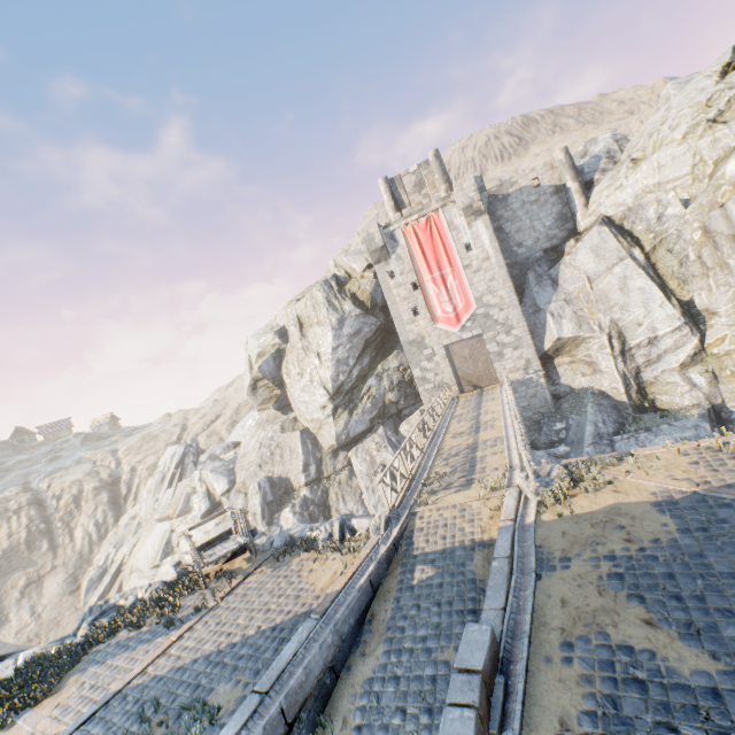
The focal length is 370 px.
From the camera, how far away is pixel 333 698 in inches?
271

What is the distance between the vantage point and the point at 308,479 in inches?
1233

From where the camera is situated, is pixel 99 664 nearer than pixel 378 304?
Yes

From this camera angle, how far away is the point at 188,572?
501 inches

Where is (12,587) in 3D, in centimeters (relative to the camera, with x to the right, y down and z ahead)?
(-3412, 2111, 3528)

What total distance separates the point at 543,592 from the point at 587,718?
218cm

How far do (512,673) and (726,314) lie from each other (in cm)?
2250

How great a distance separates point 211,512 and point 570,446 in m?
30.3

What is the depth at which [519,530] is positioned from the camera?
8414 millimetres

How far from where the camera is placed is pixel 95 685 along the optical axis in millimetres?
8398

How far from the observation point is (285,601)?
29.7 ft

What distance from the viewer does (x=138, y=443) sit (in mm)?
61031

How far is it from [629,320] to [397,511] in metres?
20.4

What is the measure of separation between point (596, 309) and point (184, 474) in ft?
133

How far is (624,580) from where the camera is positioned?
6.12 m

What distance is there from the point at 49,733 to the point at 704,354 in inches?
1133

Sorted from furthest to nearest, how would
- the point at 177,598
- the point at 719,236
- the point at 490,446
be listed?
the point at 719,236 > the point at 490,446 > the point at 177,598

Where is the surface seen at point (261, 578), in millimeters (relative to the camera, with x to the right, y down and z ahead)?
(-3078, 6106, 10648)

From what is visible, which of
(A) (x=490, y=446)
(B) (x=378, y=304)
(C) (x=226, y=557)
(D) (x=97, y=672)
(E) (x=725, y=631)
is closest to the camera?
(E) (x=725, y=631)

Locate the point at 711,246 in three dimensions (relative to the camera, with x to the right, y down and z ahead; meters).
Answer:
(18.47, -6.51, 19.73)

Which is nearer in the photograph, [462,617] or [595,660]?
[595,660]

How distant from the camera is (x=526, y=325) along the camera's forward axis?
26.2 metres

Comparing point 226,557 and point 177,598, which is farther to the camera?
point 226,557
